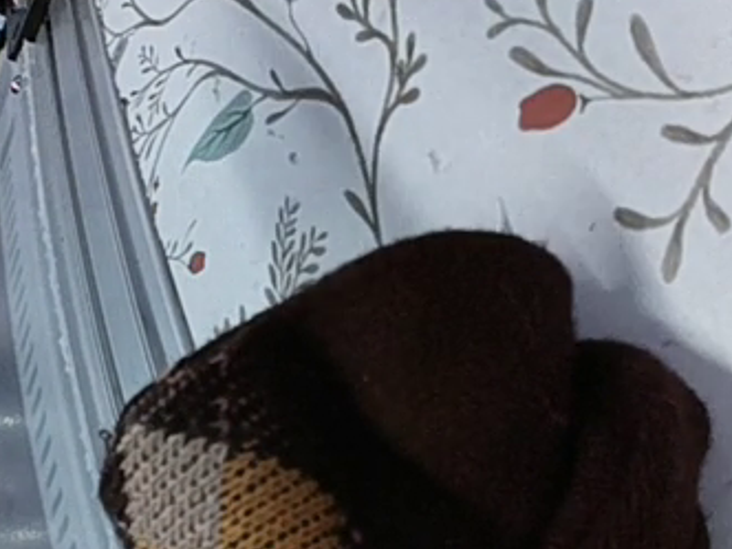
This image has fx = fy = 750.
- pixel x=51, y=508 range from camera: 9.9 inches
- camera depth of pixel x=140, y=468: 3.1 inches
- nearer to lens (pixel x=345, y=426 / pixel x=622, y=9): Pixel x=345, y=426
